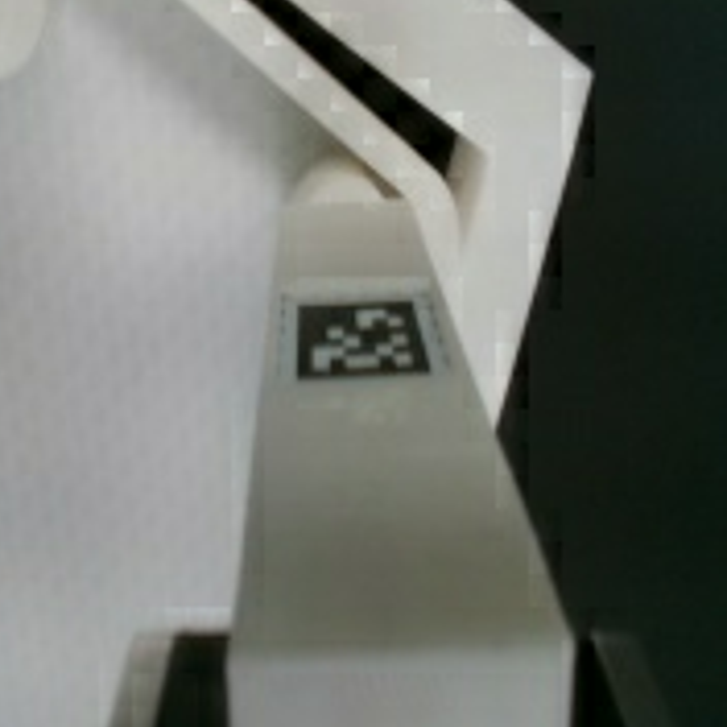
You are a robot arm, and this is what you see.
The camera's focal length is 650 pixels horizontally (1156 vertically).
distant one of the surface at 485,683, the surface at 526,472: The surface at 526,472.
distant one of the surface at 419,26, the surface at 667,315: The surface at 667,315.
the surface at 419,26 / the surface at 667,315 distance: 103 mm.
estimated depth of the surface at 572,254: 203 mm.
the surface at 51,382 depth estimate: 188 mm.
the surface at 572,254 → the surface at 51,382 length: 158 mm.
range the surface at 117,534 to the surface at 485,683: 160 mm.
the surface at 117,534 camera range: 198 mm.
